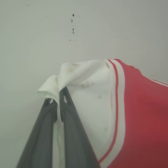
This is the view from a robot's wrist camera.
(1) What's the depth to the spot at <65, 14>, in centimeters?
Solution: Roughly 25 cm.
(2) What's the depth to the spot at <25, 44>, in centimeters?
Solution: Roughly 25 cm.
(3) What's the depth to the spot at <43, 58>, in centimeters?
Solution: Roughly 27 cm.
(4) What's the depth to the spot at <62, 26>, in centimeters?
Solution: Roughly 25 cm.
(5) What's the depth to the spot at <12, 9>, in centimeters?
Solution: Roughly 23 cm.
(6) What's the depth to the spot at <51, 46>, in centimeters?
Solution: Roughly 26 cm.
